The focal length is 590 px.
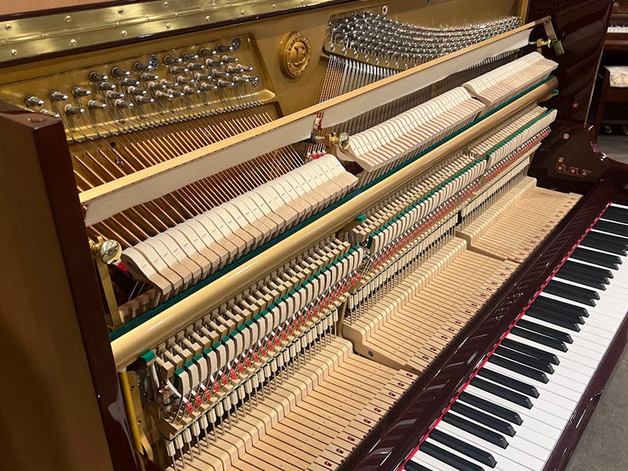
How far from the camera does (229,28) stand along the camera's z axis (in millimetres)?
1260

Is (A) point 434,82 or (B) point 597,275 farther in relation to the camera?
(B) point 597,275

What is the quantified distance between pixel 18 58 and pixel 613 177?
2515 mm

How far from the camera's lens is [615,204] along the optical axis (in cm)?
265

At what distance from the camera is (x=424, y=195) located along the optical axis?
1884 millimetres

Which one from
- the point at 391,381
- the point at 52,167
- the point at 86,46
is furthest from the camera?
the point at 391,381

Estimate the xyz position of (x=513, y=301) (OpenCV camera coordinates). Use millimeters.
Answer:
(633, 209, 1845)

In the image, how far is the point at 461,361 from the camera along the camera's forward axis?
156 cm

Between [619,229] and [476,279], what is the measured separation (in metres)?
0.86

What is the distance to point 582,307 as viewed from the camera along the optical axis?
1.99 meters

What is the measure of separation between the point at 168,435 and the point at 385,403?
0.56 metres

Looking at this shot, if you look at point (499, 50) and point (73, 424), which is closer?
point (73, 424)

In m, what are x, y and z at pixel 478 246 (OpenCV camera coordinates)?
(0.63, 0.04, 2.24)

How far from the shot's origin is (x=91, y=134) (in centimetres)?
107

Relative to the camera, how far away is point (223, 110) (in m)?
1.33

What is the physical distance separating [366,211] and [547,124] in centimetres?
145

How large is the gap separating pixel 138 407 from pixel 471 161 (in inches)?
58.1

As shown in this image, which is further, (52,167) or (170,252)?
(170,252)

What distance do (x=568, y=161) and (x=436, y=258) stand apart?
106 cm

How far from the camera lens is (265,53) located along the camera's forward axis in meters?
1.37

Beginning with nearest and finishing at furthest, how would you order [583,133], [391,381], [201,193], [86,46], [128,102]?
[86,46], [128,102], [201,193], [391,381], [583,133]

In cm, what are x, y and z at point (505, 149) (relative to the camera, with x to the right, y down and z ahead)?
(76, -34, 232)

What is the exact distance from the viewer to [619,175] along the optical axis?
2619 mm
